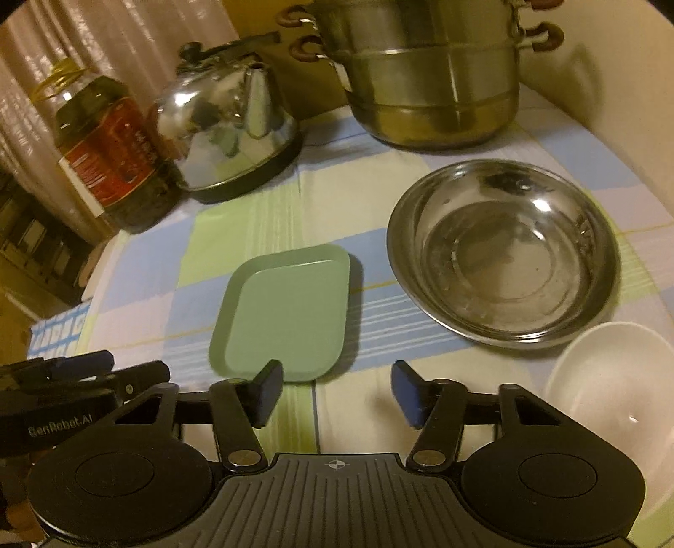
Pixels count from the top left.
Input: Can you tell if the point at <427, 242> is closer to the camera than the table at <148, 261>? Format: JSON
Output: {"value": true}
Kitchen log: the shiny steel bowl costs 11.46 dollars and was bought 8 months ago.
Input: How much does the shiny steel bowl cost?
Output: 11.46 dollars.
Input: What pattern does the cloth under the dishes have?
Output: It has a patchwork of pastel checks and stripes.
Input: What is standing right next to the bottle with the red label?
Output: The shiny metal kettle.
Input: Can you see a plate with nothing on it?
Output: Yes, the green plate is empty.
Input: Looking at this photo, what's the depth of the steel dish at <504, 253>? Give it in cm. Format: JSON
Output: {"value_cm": 25.4}
